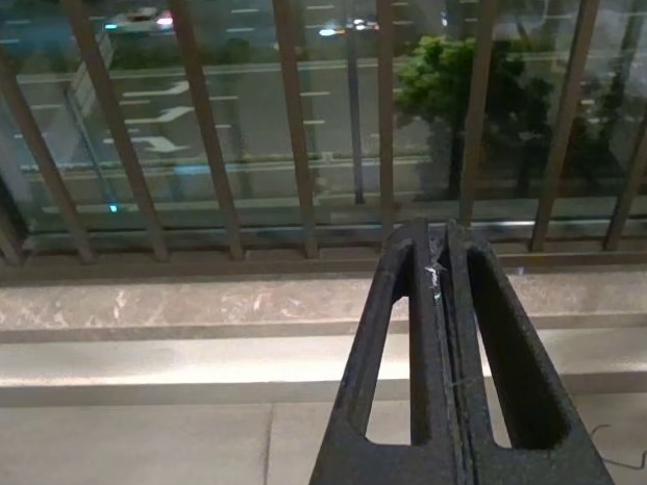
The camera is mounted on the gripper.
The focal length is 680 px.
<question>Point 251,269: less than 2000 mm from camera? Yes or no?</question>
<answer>Yes</answer>
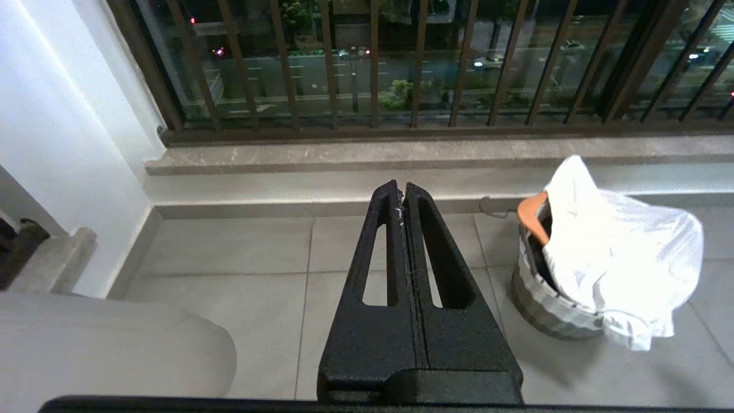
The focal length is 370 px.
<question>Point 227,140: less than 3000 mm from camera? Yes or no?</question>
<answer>Yes</answer>
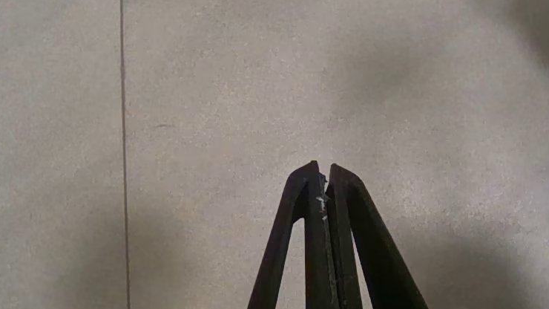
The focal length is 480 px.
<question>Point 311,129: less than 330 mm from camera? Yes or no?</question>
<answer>No</answer>
